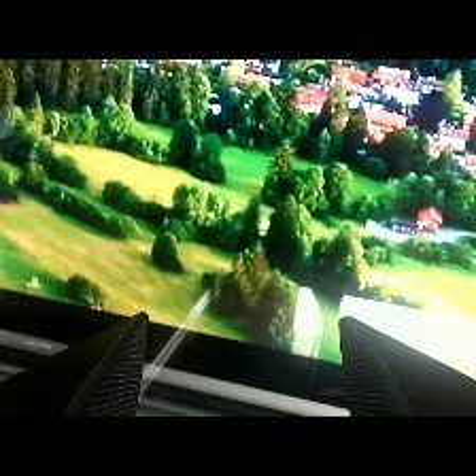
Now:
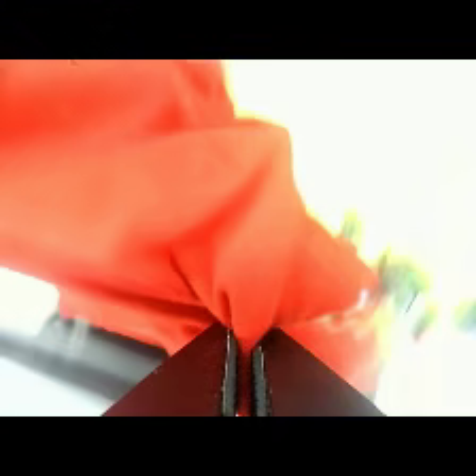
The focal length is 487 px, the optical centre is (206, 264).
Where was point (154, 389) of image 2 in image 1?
on the gripper
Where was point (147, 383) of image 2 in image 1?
on the gripper
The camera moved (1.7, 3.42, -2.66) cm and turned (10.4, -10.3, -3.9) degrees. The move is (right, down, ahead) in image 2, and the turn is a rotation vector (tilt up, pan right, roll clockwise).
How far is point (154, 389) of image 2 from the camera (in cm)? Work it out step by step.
In image 1: it moves with the camera, so can't triangulate
Estimated depth: about 11.3 cm
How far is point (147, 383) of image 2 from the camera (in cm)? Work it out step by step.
In image 1: it moves with the camera, so can't triangulate
Estimated depth: about 11.7 cm
